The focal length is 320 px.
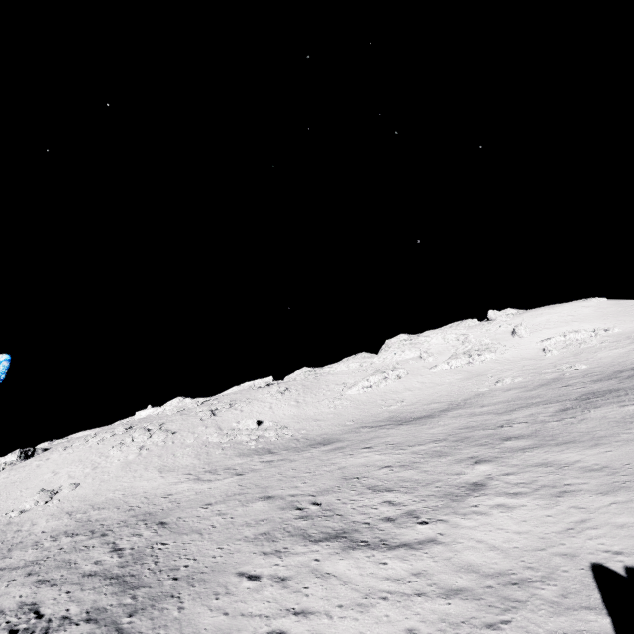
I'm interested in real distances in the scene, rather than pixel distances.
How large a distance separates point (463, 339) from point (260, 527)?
5802 centimetres

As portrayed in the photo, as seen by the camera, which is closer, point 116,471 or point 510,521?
point 510,521

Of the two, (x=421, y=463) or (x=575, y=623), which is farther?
(x=421, y=463)

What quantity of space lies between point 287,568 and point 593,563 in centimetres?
1086

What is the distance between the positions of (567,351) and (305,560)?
52798 millimetres

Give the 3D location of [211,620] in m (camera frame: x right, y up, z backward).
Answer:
(-3.66, -10.54, -11.00)

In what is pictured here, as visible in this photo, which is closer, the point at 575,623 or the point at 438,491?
the point at 575,623

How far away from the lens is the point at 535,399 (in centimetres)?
3144

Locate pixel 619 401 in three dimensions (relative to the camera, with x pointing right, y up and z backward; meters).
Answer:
(21.61, -6.05, -22.64)

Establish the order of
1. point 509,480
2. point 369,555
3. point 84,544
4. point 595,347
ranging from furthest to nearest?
point 595,347 → point 84,544 → point 509,480 → point 369,555

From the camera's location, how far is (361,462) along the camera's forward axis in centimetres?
2416

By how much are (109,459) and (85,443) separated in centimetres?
1200

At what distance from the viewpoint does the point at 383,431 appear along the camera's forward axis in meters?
33.2

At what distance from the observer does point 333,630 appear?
9.79 m

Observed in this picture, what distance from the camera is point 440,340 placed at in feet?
234

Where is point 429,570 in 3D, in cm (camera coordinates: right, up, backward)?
(413, -929, -1164)

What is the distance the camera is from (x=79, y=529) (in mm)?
22328

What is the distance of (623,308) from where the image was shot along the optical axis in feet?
189

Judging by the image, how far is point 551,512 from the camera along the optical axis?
1318cm

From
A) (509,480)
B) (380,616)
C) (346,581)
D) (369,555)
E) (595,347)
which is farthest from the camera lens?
(595,347)

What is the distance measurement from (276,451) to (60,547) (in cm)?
1845

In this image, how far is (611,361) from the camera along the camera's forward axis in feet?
133

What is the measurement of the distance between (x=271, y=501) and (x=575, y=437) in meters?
18.9
